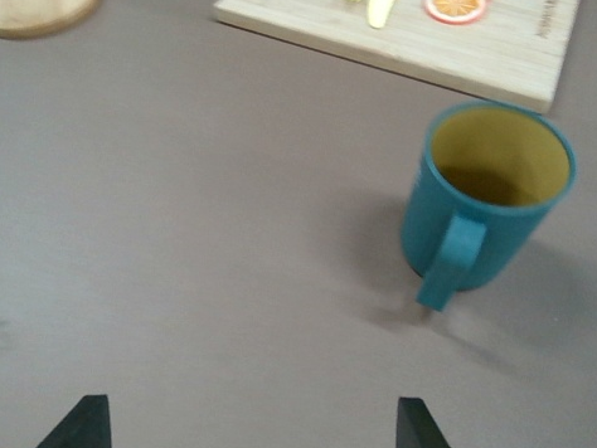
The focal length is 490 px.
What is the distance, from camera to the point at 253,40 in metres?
0.484

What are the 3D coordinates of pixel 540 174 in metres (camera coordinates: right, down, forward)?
(0.142, -0.029, 0.291)

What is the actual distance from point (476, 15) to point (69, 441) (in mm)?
494

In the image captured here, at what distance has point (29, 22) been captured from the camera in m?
0.487

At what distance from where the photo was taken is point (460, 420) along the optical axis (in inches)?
11.11

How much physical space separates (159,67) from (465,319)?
349mm

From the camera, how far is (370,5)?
48.7cm

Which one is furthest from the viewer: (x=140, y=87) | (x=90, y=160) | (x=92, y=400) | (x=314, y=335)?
(x=140, y=87)

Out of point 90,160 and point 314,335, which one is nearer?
point 314,335

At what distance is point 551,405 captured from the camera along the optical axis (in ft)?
0.946

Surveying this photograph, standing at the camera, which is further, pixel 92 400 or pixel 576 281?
pixel 576 281

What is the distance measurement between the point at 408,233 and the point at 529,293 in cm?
9.2

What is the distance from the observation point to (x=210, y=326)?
1.028 feet

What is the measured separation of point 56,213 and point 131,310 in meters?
0.107

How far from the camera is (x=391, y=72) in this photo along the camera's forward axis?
0.460 m

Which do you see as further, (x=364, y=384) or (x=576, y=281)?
(x=576, y=281)

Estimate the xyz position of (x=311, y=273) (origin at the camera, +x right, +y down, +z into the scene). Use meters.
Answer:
(0.009, 0.034, 0.337)

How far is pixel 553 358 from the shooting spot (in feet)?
1.001

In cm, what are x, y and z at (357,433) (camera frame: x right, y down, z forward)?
(3.4, 12.1, 27.7)

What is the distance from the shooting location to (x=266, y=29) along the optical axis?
0.485 metres

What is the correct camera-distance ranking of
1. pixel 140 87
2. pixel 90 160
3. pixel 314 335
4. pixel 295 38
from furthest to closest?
pixel 295 38 > pixel 140 87 > pixel 90 160 > pixel 314 335

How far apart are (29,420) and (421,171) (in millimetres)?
272

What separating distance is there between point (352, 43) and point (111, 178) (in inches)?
9.83
